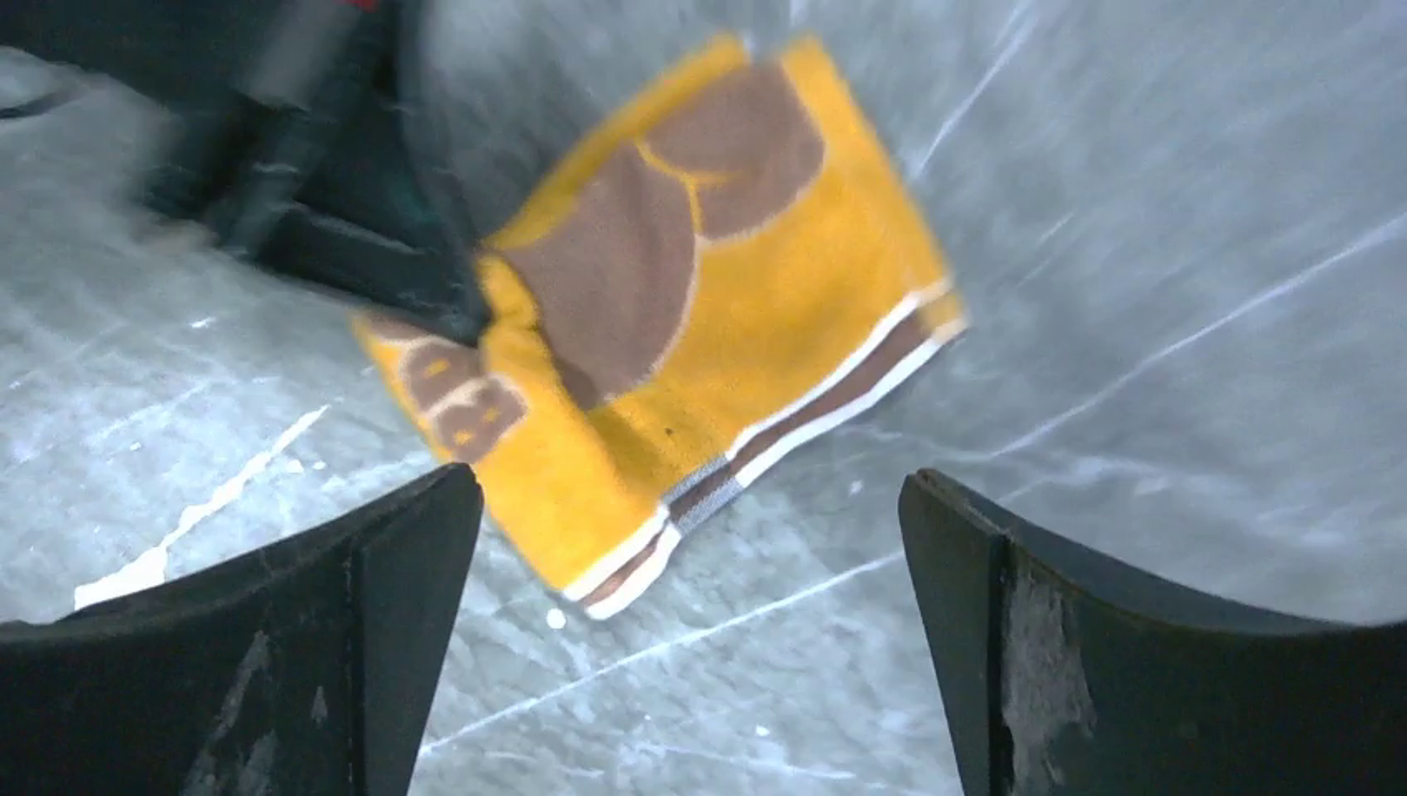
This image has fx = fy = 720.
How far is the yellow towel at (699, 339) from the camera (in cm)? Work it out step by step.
Physical span: about 13.9 cm
Edges: (561, 164), (787, 451)
Span in pixels = sqrt((787 - 561)^2 + (451 - 164)^2) = 365 px
Depth = focal length * physical span / span in pixels = 720 * 13.9 / 365 = 27.4 cm
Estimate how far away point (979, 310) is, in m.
0.29
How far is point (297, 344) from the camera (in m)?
0.25
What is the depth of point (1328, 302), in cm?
31.7
